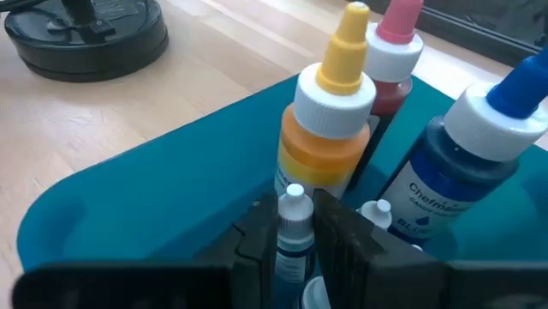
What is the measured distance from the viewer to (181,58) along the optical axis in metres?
0.27

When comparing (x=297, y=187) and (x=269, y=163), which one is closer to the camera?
(x=297, y=187)

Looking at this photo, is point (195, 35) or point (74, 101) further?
point (195, 35)

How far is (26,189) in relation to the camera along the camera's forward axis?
16.8 centimetres

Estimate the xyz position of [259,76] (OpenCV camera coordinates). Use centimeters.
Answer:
(-1.3, -7.1, 25.6)

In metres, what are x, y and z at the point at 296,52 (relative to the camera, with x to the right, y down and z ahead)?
(0.025, -0.104, 0.287)

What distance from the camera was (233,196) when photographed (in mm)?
174

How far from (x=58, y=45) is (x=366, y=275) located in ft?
0.88

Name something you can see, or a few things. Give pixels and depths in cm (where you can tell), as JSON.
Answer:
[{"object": "teal box", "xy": [129, 202]}, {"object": "small white-capped bottle", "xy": [293, 225], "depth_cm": 9.5}]

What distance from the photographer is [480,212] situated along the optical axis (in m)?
0.17

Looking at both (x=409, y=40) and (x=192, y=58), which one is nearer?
(x=409, y=40)

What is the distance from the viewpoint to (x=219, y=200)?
6.76 inches

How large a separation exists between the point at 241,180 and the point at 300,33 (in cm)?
20.9

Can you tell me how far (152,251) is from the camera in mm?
149

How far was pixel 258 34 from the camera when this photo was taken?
11.99 inches

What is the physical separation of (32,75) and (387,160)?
29.8 cm

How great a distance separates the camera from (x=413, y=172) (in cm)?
11.4

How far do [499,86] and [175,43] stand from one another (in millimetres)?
275
